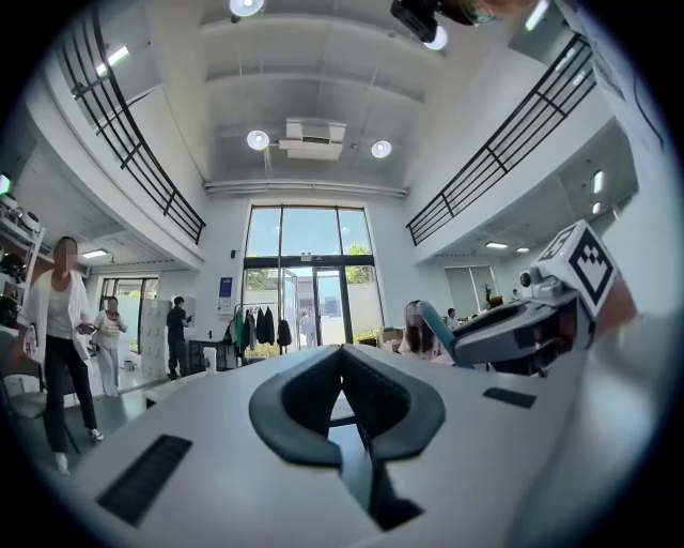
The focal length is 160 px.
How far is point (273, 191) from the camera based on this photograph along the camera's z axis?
164.23 inches

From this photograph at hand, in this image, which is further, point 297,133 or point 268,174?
point 268,174

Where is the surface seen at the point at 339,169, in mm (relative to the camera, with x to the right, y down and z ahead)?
(-14, -3263, 4731)

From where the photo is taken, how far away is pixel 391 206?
16.252 feet

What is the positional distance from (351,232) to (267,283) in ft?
8.740

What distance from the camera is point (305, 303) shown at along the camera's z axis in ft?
12.242

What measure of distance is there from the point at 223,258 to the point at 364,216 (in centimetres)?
407.2

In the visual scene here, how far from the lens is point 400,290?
4.057 m

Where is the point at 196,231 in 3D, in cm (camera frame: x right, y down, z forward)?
(-353.3, -94.2, 312.3)

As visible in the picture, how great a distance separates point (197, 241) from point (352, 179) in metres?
4.733

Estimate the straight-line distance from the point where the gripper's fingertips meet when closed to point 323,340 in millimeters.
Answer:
3768

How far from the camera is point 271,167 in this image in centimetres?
422.2

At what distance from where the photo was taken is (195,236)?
3.107 metres

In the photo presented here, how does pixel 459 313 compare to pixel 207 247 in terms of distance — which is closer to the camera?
pixel 207 247

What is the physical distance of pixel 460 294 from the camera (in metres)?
4.519

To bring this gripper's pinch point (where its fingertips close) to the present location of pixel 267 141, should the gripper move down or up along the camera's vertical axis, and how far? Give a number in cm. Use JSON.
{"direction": "up", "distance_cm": 292.2}

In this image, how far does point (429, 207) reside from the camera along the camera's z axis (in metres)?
3.798

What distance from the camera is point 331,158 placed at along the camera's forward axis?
12.390 ft

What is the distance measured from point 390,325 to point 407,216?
3.405 metres

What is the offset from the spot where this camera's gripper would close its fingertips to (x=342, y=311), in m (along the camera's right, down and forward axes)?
(0.058, 0.966, 3.705)

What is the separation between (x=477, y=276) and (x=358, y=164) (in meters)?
5.917

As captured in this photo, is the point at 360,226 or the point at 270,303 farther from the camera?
the point at 360,226

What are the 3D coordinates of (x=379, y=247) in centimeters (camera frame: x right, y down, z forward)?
(110.8, -61.5, 433.7)

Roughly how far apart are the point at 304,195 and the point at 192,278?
3.648 metres

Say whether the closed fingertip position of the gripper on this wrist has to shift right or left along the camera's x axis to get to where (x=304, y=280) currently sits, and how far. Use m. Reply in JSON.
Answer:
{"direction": "left", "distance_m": 0.888}
